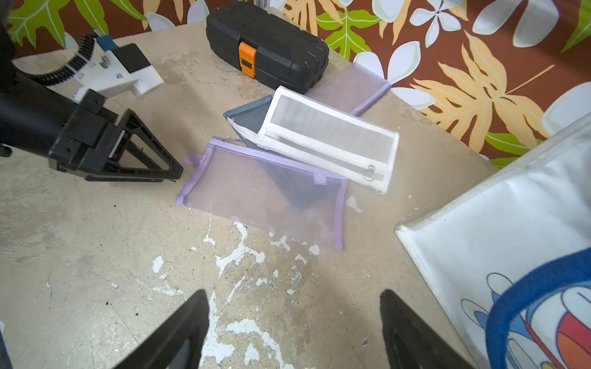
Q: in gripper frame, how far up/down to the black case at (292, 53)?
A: Up 12.0 cm
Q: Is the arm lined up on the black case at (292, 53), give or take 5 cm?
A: No
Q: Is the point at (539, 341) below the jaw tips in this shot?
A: Yes
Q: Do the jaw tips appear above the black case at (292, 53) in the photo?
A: No
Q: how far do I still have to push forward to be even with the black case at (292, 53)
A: 39.3 cm
